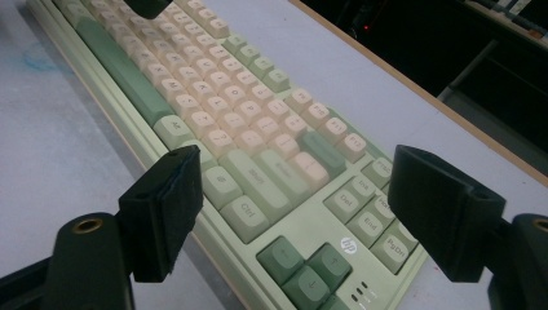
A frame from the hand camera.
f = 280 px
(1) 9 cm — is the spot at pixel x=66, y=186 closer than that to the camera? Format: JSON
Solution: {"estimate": false}
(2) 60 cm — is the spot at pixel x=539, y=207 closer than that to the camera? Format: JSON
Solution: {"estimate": true}
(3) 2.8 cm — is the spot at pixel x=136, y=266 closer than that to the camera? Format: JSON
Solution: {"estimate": false}
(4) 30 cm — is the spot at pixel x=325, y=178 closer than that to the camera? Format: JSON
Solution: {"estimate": true}
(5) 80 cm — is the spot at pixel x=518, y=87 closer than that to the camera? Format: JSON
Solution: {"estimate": false}
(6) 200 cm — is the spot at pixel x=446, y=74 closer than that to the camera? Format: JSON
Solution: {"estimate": true}
